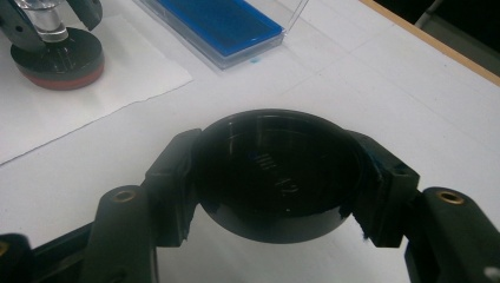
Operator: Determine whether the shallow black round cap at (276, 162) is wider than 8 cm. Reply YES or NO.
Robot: NO
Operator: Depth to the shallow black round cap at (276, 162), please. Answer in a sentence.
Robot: The shallow black round cap at (276, 162) sits about 10.4 cm away.
